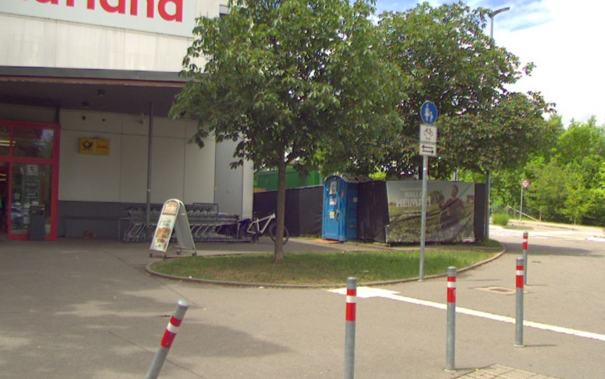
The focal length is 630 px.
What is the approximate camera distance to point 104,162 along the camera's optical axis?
857 inches

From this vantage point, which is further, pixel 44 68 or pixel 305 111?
pixel 44 68

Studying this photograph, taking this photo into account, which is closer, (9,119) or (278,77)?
(278,77)

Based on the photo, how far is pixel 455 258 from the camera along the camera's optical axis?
49.3 feet

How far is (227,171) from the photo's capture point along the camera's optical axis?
23.9 m

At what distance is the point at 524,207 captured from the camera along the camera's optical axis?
174 feet

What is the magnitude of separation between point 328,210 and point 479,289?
11791 millimetres

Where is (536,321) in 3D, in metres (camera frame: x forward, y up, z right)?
(8.35, -1.62, 2.94)

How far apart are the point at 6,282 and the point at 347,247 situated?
10339 mm

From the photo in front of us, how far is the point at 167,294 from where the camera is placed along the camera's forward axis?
31.1 ft

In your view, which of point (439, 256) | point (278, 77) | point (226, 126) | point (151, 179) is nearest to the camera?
point (278, 77)

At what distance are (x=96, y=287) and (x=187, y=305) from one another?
2.26 meters

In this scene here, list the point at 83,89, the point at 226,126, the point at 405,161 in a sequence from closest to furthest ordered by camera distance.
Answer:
the point at 226,126, the point at 83,89, the point at 405,161

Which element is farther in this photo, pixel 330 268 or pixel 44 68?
pixel 44 68

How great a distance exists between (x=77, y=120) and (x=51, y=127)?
224 centimetres

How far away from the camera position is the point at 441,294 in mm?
10096

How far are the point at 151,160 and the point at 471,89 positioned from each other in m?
9.97

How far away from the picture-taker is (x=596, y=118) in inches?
2204

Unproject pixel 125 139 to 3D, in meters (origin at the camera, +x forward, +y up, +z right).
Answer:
(22.11, 1.73, -6.38)

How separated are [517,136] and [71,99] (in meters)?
14.6

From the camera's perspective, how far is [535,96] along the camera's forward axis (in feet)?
63.1

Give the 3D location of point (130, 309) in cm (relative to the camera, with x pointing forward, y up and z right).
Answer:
(810, -153, -228)

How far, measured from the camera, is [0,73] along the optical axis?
16.5 meters
